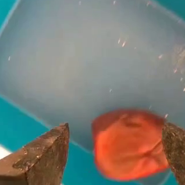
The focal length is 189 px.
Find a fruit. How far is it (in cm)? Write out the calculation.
Position in the image: (127, 143)
Endpoints: (127, 109), (132, 180)
Apparent size = sqrt((132 - 127)**2 + (180 - 109)**2) = 71 px
Actual size ~ 5.5 cm
Distance from the camera = focal length * actual size / apparent size = 189 * 5.5 / 71 = 14.6 cm
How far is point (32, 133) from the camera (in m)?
0.172
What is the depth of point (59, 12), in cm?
19.1
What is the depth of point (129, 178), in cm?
14.5
